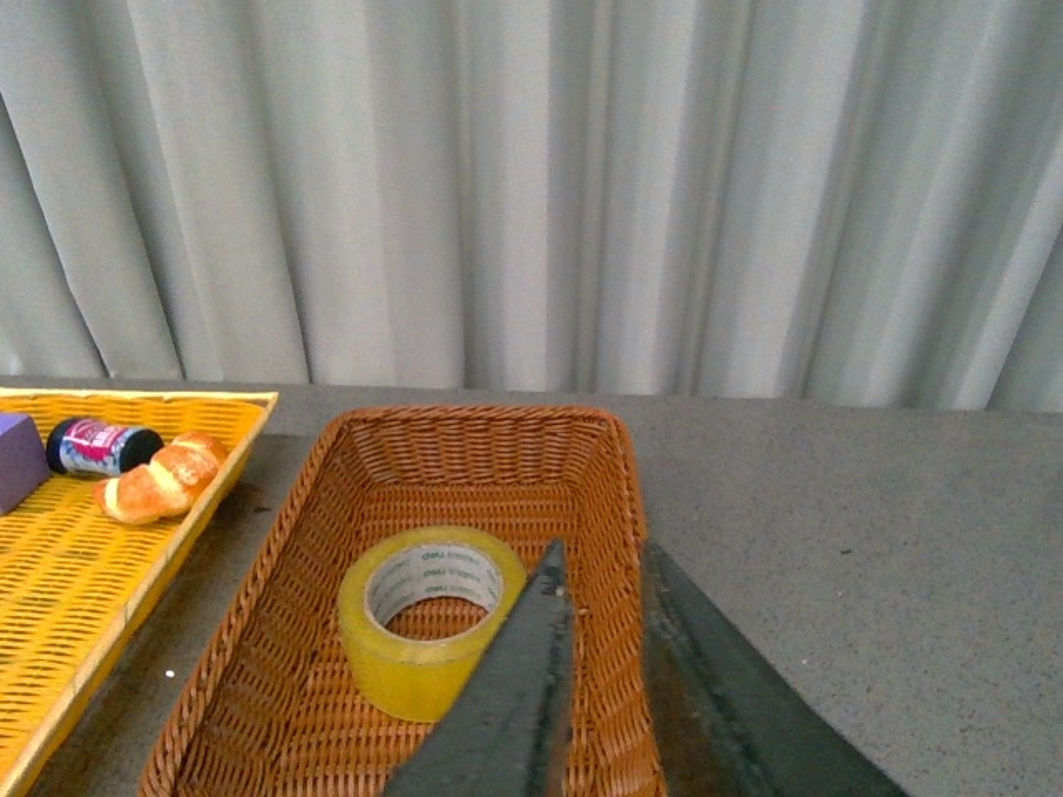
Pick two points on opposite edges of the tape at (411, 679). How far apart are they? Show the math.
Real span ≈ 11.5 cm
Opposite edges: (364, 695), (467, 528)
Span in pixels = √((467 - 364)² + (695 - 528)²) = 196 px
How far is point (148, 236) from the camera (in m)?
0.671
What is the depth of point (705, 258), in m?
0.682
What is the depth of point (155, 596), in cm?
43.2
